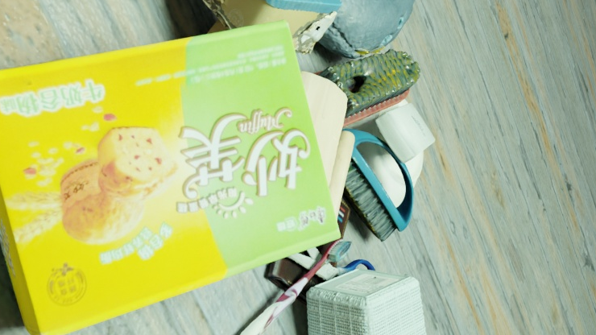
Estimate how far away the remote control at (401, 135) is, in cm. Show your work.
Edge pixels: (389, 108), (419, 154)
Real size parallel to the image plane ≈ 6.0 cm
Apparent size = √((419 - 389)² + (154 - 108)²) = 55 px
Focal length ≈ 740 px
Distance from the camera = focal length · real size / apparent size = 740 · 6.0 / 55 = 80.7 cm
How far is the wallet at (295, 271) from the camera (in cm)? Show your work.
Edge pixels: (264, 277), (351, 205)
Real size parallel to the image plane ≈ 11.1 cm
Apparent size = √((351 - 264)² + (277 - 205)²) = 113 px
Distance from the camera = focal length · real size / apparent size = 740 · 11.1 / 113 = 72.7 cm
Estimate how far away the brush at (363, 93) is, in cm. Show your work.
Edge pixels: (318, 74), (419, 68)
Real size parallel to the image plane ≈ 10.8 cm
Apparent size = √((419 - 318)² + (74 - 68)²) = 101 px
Distance from the camera = focal length · real size / apparent size = 740 · 10.8 / 101 = 79.1 cm
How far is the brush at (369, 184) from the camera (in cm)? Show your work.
Edge pixels: (349, 130), (409, 223)
Real size parallel to the image plane ≈ 11.8 cm
Apparent size = √((409 - 349)² + (223 - 130)²) = 111 px
Distance from the camera = focal length · real size / apparent size = 740 · 11.8 / 111 = 78.7 cm
